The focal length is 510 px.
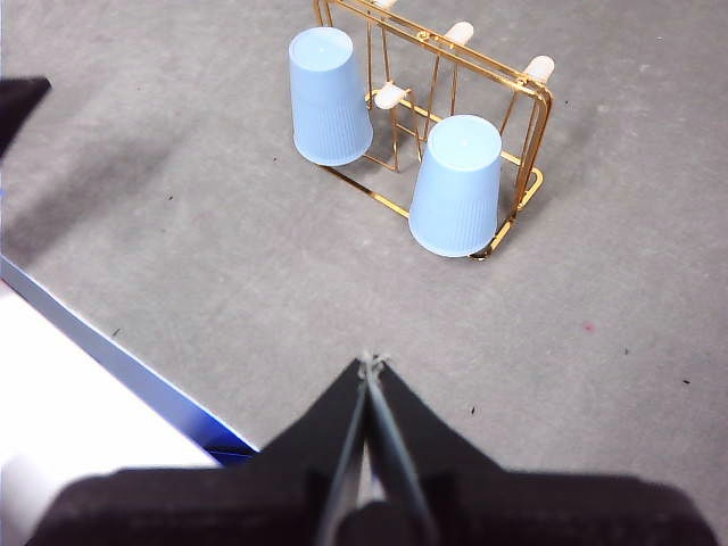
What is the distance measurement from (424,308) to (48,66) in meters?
0.58

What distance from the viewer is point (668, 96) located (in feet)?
1.87

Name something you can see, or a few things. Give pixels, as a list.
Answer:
- rack (534, 126)

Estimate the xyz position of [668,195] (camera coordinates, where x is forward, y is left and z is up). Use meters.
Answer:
(0.520, -0.298, 0.077)

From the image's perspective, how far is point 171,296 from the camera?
0.51 metres

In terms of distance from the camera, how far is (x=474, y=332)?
18.72 inches

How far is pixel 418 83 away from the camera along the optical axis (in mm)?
608

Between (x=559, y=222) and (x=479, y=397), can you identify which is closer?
(x=479, y=397)

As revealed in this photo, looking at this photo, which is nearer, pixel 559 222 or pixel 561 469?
pixel 561 469

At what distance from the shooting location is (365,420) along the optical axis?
0.12 m

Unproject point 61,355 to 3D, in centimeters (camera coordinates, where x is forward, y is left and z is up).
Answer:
(49.4, 29.8, -8.1)

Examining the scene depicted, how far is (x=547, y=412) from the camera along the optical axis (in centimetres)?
44.1

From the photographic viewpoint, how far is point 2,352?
19.59 inches

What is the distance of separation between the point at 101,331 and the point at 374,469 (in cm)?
46.9

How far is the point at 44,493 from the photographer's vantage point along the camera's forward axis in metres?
0.44

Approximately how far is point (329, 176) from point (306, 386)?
0.23m

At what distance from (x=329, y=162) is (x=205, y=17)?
33.4 centimetres

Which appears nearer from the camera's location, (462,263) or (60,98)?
(462,263)
